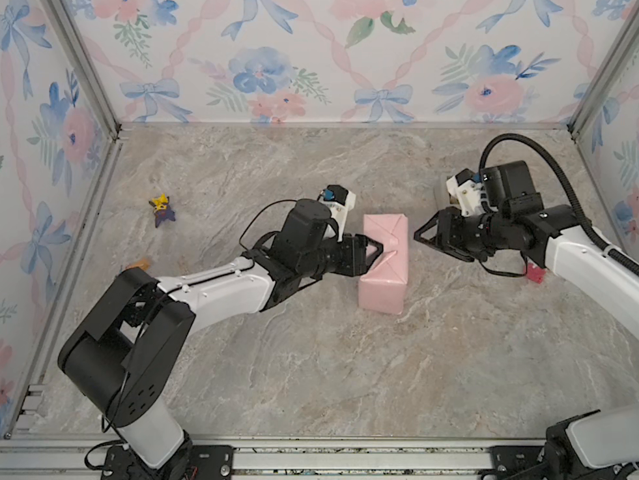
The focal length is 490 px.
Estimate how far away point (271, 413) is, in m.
0.812
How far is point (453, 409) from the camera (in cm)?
82.1
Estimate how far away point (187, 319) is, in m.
0.477
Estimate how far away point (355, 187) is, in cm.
112.9
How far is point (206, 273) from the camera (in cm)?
57.7
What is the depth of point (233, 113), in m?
1.257
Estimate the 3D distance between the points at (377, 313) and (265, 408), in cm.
26.3
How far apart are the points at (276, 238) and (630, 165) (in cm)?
85.3
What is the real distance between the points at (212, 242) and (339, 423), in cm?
43.4
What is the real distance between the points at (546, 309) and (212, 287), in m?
0.687
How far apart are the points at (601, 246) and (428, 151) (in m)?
0.651
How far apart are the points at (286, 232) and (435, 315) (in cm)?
39.1
